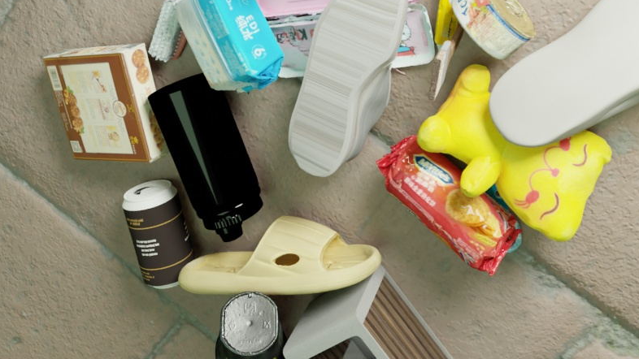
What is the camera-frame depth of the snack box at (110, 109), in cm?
94.1
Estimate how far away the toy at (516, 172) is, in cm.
80.1
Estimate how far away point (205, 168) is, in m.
0.870
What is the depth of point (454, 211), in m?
0.802
